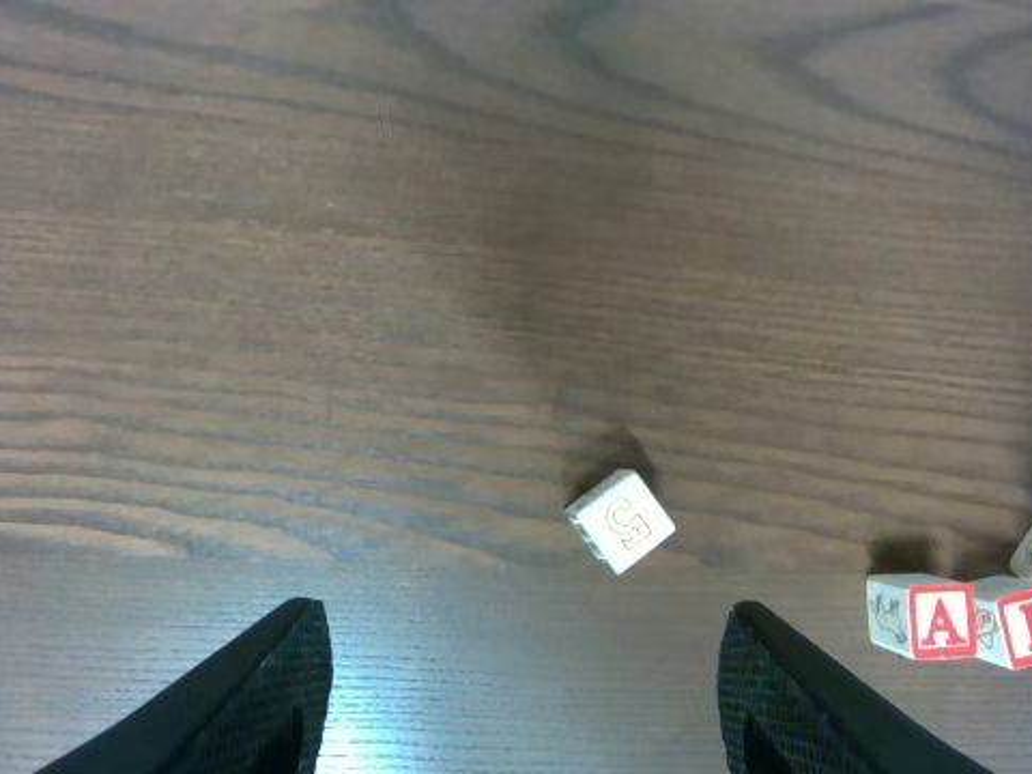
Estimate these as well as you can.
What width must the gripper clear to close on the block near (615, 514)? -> Looks like 1.3 inches.
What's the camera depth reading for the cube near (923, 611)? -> Estimated at 11.4 inches.
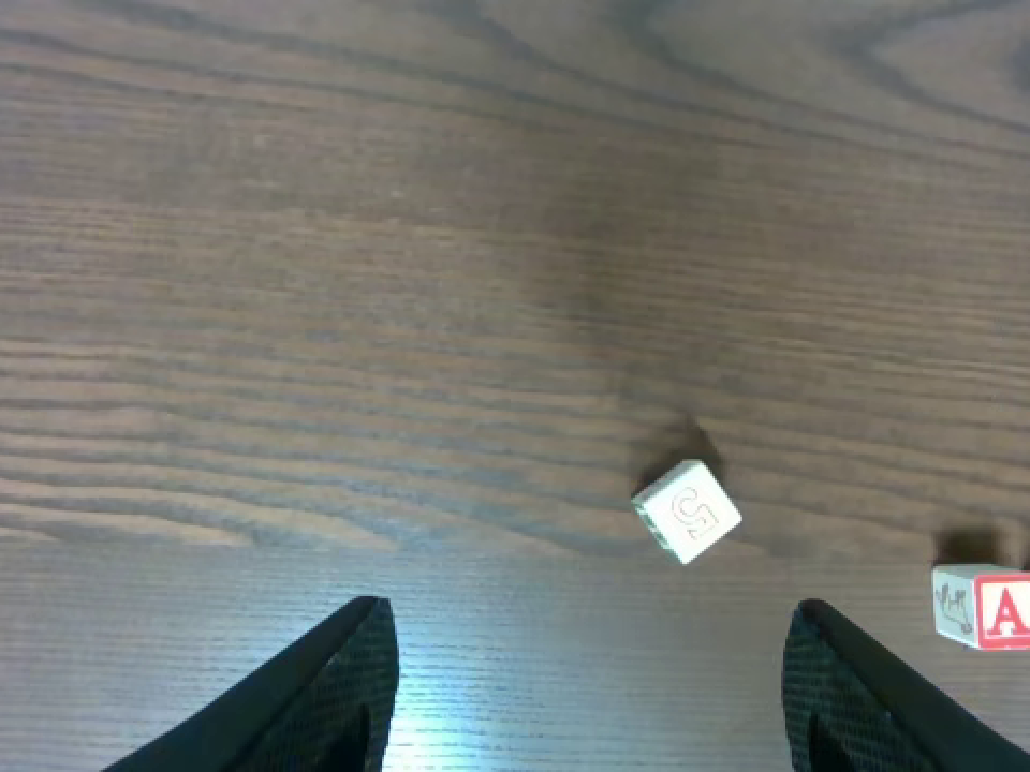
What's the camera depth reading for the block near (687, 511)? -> Estimated at 10.9 inches.
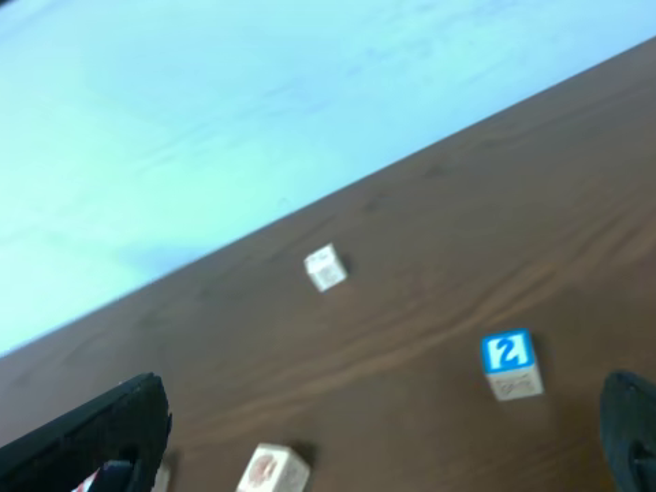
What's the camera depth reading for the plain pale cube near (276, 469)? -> Estimated at 11.1 inches.
